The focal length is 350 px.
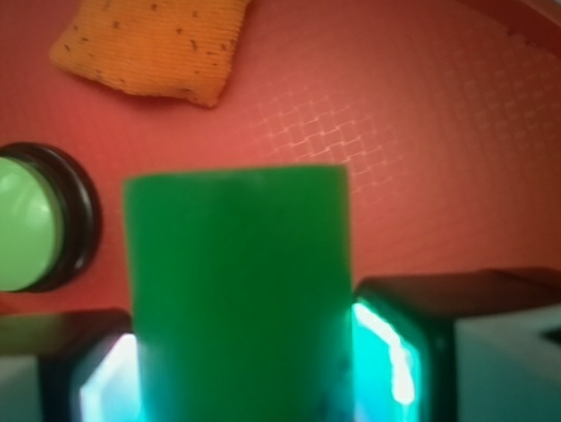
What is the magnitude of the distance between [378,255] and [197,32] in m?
0.139

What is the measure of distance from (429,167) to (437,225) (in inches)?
1.21

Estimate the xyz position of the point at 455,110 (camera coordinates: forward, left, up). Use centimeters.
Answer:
(18.2, -8.9, 5.1)

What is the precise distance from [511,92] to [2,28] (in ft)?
0.936

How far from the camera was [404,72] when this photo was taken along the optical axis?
0.180m

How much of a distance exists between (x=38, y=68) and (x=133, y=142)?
73 millimetres

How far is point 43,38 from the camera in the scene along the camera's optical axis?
180mm

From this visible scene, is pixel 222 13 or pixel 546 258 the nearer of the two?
pixel 222 13

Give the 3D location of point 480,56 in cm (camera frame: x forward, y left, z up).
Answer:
(17.9, -10.2, 7.8)

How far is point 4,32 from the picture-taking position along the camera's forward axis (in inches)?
7.08

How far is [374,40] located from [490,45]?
59mm

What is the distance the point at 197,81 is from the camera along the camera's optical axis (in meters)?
0.155

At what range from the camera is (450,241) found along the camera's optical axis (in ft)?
0.620

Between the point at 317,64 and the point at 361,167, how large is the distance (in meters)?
0.057

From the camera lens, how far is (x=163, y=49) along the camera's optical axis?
14.6 centimetres

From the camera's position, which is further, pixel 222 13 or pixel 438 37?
pixel 438 37

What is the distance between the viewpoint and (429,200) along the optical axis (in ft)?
0.614

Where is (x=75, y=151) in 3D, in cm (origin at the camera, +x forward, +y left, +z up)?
(18.7, 11.6, 3.4)

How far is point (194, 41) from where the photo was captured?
145mm

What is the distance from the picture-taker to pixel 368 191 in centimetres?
18.7
